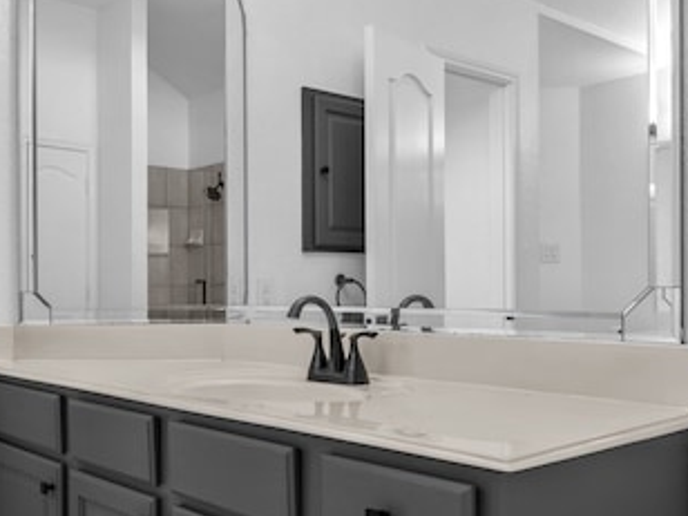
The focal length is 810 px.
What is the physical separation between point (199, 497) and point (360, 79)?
115cm

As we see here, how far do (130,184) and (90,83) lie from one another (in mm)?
331

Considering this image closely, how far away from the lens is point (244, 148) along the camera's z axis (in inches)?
95.9

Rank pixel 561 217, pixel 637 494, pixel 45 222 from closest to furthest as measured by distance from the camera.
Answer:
1. pixel 637 494
2. pixel 561 217
3. pixel 45 222

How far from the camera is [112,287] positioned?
92.7 inches

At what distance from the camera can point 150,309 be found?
236 centimetres

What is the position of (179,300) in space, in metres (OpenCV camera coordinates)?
(-0.50, 0.13, 2.38)

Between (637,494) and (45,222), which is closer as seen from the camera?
(637,494)

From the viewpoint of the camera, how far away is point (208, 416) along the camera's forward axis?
56.8 inches

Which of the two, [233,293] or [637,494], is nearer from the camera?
[637,494]

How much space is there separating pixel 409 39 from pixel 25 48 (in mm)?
1172

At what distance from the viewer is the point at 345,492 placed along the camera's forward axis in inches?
47.1

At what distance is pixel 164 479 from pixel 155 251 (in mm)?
968

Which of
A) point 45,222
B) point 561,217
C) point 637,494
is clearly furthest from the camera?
point 45,222

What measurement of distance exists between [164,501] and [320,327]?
2.54 feet

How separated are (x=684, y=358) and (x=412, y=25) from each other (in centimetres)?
98

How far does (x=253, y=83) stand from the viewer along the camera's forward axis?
7.92ft

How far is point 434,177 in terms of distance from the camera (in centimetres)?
199

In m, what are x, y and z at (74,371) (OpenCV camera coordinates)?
(-0.69, 0.29, 1.98)

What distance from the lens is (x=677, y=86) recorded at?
4.94 feet

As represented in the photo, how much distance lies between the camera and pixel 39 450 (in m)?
1.93

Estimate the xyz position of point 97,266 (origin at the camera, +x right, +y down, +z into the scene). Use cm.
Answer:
(-74, 3, 235)

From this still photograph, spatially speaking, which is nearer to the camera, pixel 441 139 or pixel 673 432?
pixel 673 432
